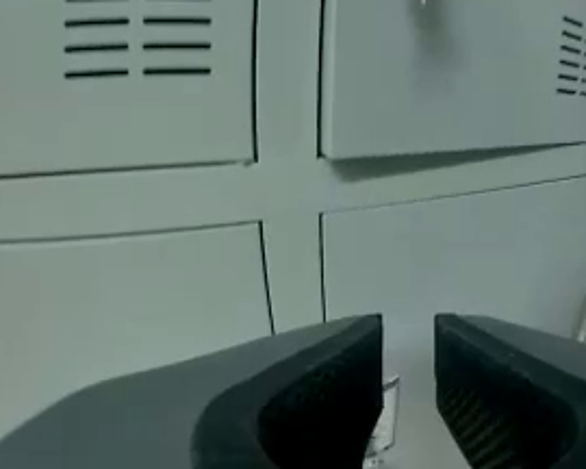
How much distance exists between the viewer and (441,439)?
13.23 inches

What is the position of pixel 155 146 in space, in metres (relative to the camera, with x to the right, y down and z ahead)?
(-0.066, -0.038, 0.155)

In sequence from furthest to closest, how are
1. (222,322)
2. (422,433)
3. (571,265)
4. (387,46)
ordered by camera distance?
(422,433), (571,265), (222,322), (387,46)

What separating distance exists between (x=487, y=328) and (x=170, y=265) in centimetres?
15.3

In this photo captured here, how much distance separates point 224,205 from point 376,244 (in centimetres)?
9.1

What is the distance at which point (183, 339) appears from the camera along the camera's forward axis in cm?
20.3

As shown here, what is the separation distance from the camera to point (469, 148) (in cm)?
17.8

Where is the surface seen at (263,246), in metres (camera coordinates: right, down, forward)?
(-0.016, 0.006, 0.186)

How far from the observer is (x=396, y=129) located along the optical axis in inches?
6.46

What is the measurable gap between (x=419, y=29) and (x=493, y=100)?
0.071m

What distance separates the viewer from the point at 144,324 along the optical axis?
194mm

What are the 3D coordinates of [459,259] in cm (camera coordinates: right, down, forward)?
(11.8, 2.2, 22.0)

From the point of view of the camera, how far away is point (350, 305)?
215 mm

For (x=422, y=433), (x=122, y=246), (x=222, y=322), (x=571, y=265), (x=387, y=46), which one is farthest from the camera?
(x=422, y=433)

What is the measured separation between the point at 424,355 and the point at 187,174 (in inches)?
8.77

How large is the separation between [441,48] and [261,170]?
0.119 meters

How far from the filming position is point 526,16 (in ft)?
0.469

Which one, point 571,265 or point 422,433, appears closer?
point 571,265

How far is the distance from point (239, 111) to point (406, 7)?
101 millimetres

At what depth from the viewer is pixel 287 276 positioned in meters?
0.197

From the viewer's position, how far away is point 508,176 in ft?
0.649

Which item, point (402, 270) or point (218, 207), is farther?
point (402, 270)

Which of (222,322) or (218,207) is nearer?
(218,207)
